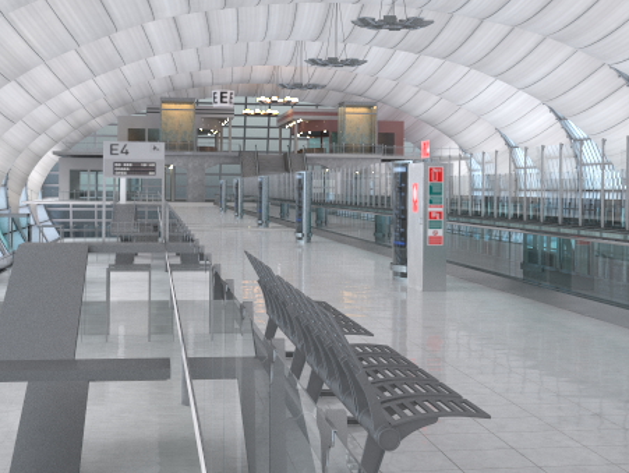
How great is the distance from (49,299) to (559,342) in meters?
18.3

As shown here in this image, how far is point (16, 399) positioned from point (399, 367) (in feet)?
108

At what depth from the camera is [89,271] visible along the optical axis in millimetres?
51543

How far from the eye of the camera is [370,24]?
58.2 metres

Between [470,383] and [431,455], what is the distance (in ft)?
8.35

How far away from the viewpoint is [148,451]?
100 ft

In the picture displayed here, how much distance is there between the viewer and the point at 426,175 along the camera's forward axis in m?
17.3

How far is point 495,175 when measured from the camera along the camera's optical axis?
2374 centimetres

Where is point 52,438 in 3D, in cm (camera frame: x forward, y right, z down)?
(2809, -580, 448)

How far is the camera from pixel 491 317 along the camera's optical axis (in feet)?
45.5

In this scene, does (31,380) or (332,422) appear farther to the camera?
(31,380)

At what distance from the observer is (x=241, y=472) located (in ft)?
12.8

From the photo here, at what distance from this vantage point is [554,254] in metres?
15.5

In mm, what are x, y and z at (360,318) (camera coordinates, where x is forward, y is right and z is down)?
(13688, 513, 905)

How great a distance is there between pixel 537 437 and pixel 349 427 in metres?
1.13

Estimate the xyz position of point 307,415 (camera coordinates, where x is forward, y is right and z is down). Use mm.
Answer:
(2264, -11, 323)

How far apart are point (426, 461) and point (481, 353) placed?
4347mm

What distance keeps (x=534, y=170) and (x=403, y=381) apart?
15572 millimetres

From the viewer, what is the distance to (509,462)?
652cm
